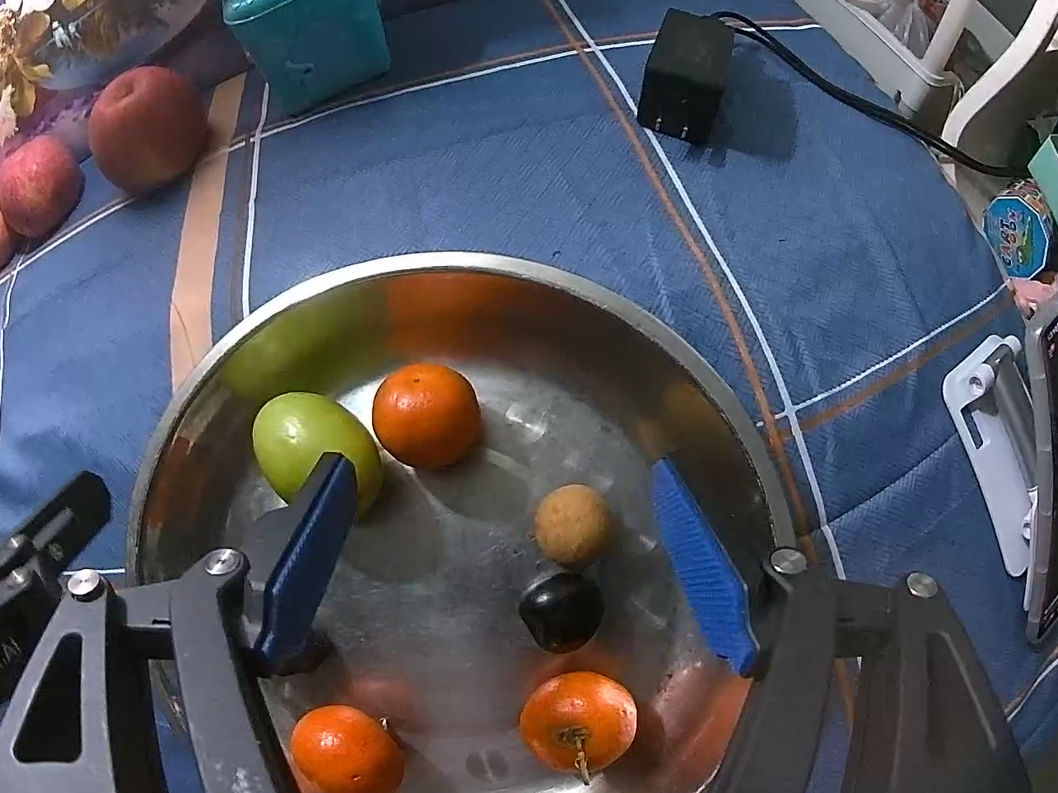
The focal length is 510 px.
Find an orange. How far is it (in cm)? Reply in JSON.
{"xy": [426, 408], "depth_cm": 15.2}
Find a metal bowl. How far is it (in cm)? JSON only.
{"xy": [586, 389], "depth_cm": 17.3}
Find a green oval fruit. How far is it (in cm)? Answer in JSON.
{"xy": [298, 426], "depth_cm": 14.8}
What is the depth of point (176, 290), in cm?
21.1
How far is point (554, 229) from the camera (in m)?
0.206
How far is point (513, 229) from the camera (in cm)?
20.7
